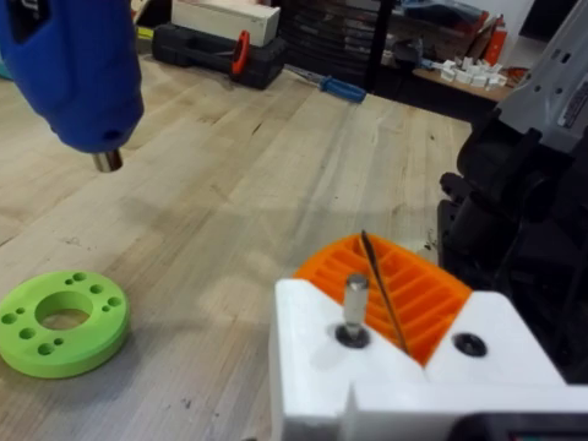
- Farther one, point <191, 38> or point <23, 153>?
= point <191, 38>
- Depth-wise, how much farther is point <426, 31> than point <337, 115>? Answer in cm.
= 74.2
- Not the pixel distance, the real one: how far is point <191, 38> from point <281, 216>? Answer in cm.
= 48.4
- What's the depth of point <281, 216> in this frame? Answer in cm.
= 50.7
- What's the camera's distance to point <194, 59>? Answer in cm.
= 81.8
